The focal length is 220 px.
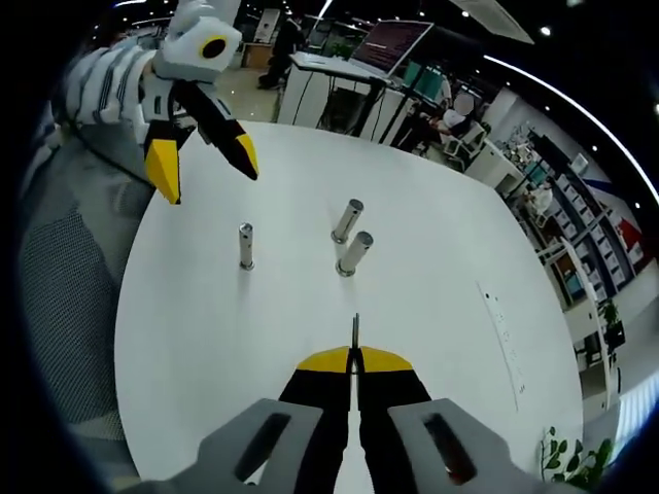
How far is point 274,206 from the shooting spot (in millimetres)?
301

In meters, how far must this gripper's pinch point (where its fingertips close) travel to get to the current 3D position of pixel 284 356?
0.102

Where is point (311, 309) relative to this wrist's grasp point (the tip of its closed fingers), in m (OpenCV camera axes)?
(-0.040, 0.002, 0.109)

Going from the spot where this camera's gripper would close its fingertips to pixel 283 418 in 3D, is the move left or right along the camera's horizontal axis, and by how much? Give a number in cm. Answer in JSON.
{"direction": "left", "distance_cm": 2.2}

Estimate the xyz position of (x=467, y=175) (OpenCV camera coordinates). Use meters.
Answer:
(1.930, -1.192, 2.842)

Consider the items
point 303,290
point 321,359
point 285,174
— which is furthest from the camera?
point 285,174

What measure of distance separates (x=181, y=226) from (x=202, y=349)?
16.1 cm

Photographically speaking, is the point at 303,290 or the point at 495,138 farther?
the point at 495,138

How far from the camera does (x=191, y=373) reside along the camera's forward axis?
0.147 metres

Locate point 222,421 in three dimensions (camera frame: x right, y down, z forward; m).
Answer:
(-0.112, 0.157, 0.132)

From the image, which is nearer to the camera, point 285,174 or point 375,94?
point 285,174

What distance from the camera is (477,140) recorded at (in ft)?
8.270

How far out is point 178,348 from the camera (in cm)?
15.4

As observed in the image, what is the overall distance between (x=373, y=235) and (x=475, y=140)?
337.3 centimetres

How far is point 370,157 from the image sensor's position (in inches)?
19.33

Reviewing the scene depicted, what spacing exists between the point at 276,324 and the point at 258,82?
4107 mm

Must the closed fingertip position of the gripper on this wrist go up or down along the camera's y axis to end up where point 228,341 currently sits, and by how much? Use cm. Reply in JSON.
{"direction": "down", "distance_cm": 2.7}

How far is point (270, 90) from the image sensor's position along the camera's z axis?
2.727m

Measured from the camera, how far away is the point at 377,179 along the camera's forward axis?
1.448 feet

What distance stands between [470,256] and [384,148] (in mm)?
370

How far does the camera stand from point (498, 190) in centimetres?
289.9

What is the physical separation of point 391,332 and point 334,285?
92 mm

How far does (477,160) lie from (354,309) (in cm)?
345.3

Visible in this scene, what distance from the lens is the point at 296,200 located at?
1.061ft

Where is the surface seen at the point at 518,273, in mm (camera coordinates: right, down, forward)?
(498, 60, 472)

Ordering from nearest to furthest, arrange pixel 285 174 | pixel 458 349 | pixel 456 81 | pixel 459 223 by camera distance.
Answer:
1. pixel 458 349
2. pixel 285 174
3. pixel 459 223
4. pixel 456 81

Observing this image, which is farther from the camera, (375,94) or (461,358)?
(375,94)
